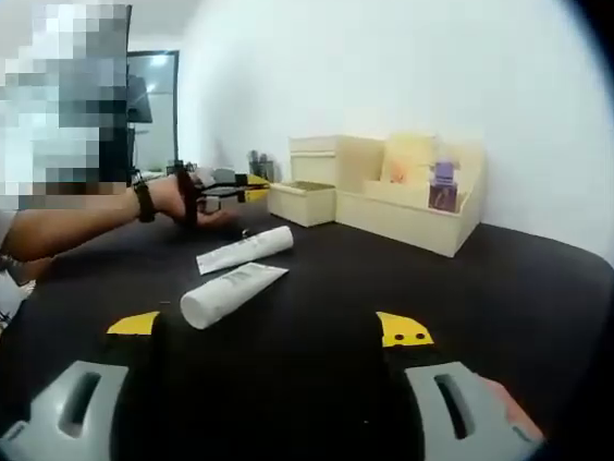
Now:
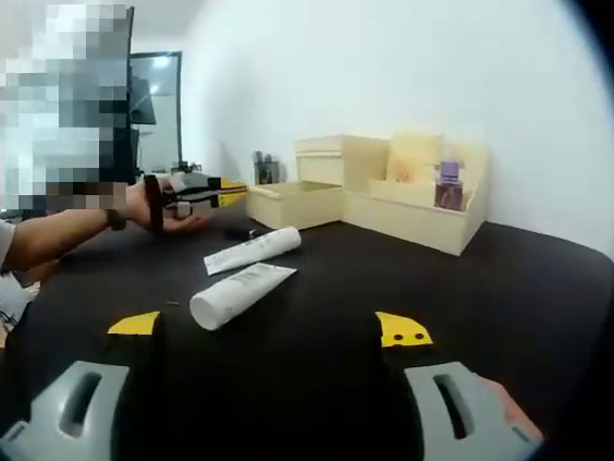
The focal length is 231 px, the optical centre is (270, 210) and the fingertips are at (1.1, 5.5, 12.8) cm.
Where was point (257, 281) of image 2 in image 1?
[248, 281]
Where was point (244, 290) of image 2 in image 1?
[234, 290]
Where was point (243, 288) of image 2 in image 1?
[233, 287]
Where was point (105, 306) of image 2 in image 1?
[102, 304]
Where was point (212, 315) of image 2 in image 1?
[202, 314]
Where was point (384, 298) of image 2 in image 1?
[378, 298]
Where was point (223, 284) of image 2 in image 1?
[214, 284]
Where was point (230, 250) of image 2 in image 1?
[223, 249]
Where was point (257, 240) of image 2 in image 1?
[250, 239]
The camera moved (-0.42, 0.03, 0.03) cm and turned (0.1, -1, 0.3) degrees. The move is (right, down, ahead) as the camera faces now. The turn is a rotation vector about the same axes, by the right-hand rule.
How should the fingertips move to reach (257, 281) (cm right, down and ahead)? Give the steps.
Same point in image 1: (248, 281)
Lens distortion: small
Corrected for the turn = (248, 281) rotated by (-0.1, 1, -0.3) degrees = (252, 281)
Shift in x = 252 - 257 = -5 px, too small to triangulate
Depth by eye ~ 18.1 cm
Right of the camera ~ -1.1 cm
Down from the camera ~ 5.7 cm
From the fingertips = (right, down, depth) - fingertips = (-1.1, 5.7, 18.1) - (1.1, 5.5, 12.8) = (-2.2, 0.2, 5.3) cm
Is that point where the fingertips would close? no
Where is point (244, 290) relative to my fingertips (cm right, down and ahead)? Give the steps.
Same point in image 1: (234, 290)
Lens distortion: small
Corrected for the turn = (234, 290) rotated by (-0.1, 1, -0.3) degrees = (239, 290)
Shift in x = 239 - 244 = -5 px, too small to triangulate
Depth by eye ~ 16.4 cm
Right of the camera ~ -2.0 cm
Down from the camera ~ 5.9 cm
From the fingertips = (right, down, depth) - fingertips = (-2.0, 5.9, 16.4) - (1.1, 5.5, 12.8) = (-3.1, 0.4, 3.6) cm
Is that point where the fingertips would close? no
